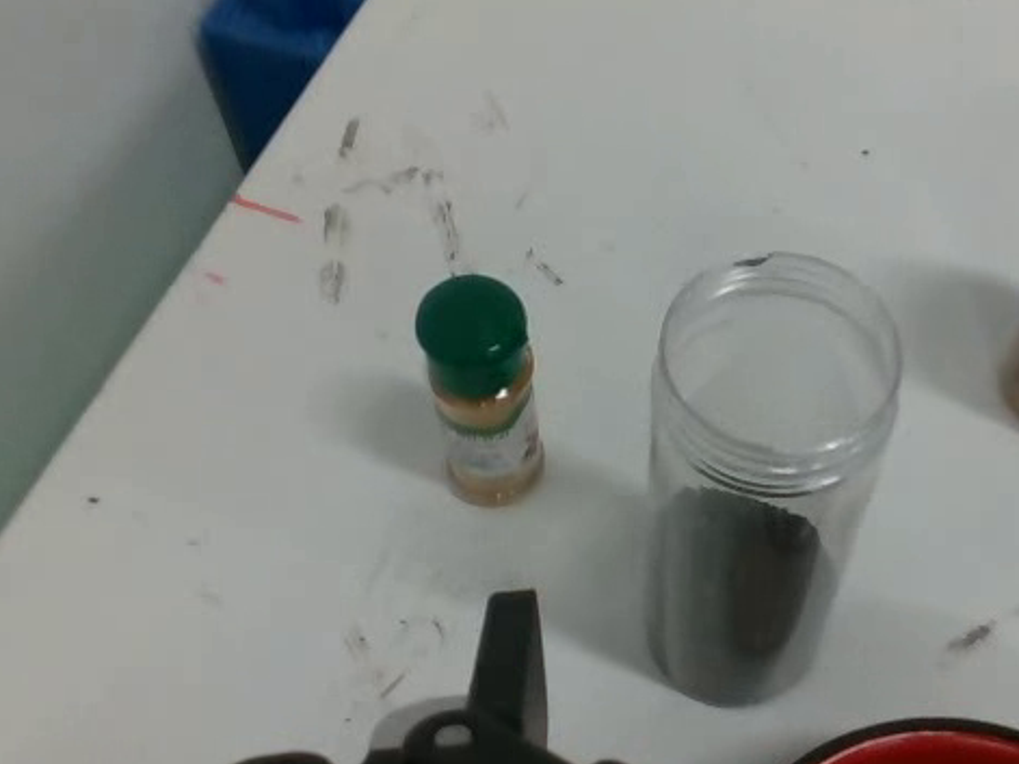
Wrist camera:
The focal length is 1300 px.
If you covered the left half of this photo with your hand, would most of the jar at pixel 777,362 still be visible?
yes
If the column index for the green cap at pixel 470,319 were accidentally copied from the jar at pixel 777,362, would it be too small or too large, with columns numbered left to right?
too large
